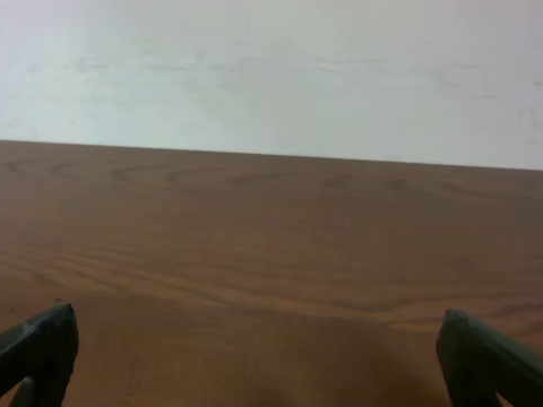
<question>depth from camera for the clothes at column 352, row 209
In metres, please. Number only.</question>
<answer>Not in the image</answer>
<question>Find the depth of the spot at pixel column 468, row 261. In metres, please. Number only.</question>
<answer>0.385</answer>
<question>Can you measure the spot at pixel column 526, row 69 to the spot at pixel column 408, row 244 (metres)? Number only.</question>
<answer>0.296</answer>
